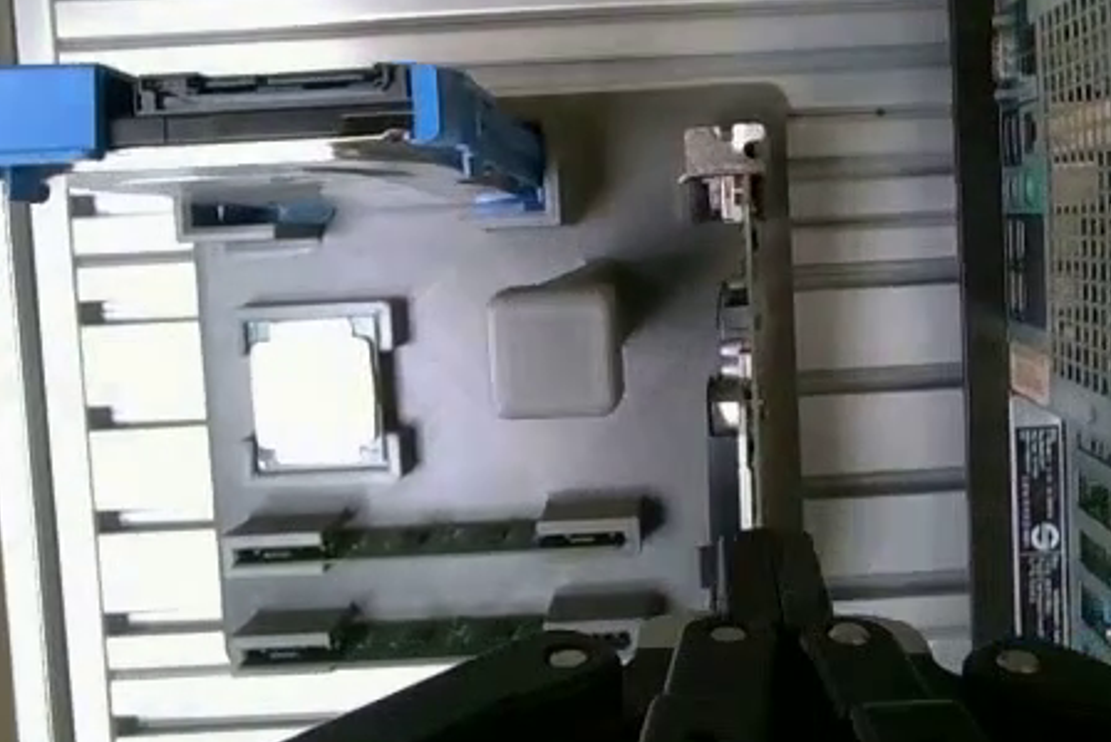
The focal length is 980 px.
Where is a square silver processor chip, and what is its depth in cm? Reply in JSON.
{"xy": [316, 356], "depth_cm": 34.3}
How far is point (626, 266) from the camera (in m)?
0.36
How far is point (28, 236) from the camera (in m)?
0.37
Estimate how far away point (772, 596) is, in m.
0.12
